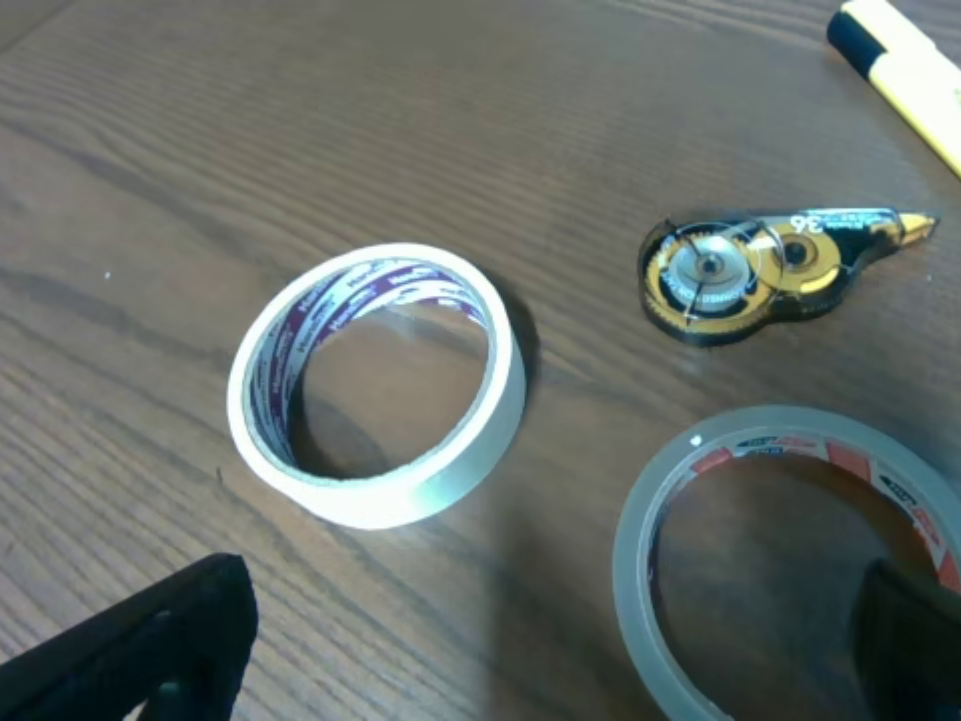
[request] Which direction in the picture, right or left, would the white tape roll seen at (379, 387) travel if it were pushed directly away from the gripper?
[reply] Left.
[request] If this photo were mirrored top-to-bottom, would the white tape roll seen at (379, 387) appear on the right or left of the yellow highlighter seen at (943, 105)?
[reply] Left.
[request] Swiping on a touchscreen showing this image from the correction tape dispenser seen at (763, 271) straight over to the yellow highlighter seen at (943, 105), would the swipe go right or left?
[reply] Right.
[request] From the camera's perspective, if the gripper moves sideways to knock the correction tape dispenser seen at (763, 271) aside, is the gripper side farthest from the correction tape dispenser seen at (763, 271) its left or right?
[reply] Left.
